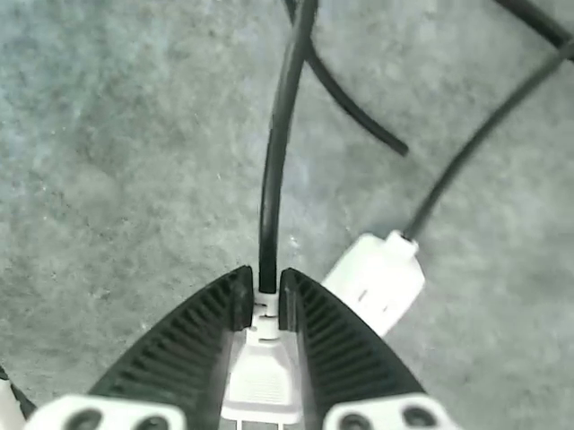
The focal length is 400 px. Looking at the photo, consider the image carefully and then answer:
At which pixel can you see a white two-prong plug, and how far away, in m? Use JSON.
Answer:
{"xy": [260, 358], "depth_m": 0.125}

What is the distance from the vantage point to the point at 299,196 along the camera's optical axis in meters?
0.163

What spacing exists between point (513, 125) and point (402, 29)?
5.5cm

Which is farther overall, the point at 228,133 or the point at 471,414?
the point at 471,414

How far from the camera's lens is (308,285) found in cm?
12.0

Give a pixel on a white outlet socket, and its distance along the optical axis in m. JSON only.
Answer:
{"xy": [372, 278], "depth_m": 0.155}

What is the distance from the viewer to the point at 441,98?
14.6 centimetres

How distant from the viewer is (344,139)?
0.152 metres

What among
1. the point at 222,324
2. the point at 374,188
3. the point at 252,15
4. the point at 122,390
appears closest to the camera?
the point at 122,390

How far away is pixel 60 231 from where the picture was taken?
17.1 centimetres

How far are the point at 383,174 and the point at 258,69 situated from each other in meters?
0.061

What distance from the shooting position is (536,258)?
17.5 cm

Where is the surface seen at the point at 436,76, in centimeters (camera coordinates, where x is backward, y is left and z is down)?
(-14.3, -4.9, -4.9)

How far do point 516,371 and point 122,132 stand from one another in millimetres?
215

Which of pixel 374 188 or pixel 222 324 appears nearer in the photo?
pixel 222 324

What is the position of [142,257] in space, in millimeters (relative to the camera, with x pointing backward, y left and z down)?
(-176, 67, 18)

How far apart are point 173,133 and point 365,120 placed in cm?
7.1

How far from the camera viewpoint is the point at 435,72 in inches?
5.58

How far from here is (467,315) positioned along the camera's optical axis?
0.621ft
